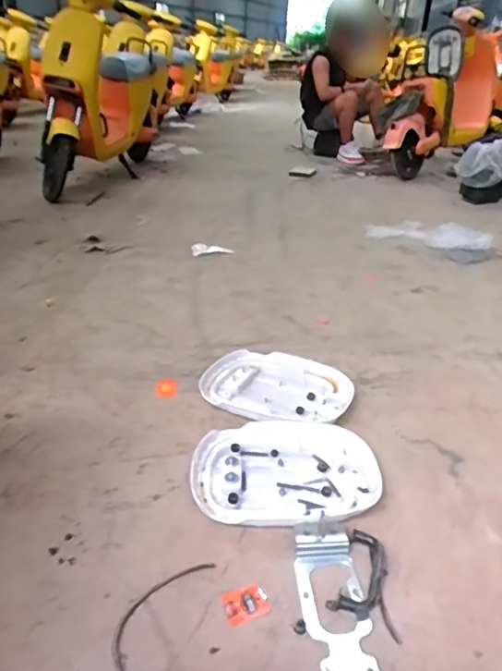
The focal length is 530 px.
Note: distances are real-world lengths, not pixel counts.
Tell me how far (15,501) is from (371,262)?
1.51m

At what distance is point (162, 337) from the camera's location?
4.878ft

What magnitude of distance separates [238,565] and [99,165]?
7.522ft

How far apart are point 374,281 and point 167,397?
936mm

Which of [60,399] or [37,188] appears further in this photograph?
[37,188]

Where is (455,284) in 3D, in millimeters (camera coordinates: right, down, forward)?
(734, -184, 1920)

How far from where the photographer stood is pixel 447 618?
816 mm

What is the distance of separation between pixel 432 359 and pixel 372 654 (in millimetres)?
913

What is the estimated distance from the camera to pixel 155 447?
1097 millimetres

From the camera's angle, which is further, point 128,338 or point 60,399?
point 128,338

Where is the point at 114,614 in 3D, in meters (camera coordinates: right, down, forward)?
(-0.201, 0.411, 0.789)

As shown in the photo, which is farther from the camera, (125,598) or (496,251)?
(496,251)

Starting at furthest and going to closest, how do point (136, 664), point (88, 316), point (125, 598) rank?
point (88, 316) > point (125, 598) > point (136, 664)

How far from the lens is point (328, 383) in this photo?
51.64 inches

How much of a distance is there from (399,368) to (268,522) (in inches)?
26.78

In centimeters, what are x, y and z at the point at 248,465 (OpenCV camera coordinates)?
(-0.5, 25.7, 106.0)

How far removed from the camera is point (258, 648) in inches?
30.34

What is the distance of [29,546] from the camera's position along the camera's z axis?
0.87m

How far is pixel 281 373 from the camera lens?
1345 millimetres

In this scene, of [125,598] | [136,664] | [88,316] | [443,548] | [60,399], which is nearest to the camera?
[136,664]

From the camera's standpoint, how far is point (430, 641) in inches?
30.66

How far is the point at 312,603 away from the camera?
834 mm

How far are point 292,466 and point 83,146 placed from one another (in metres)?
2.00
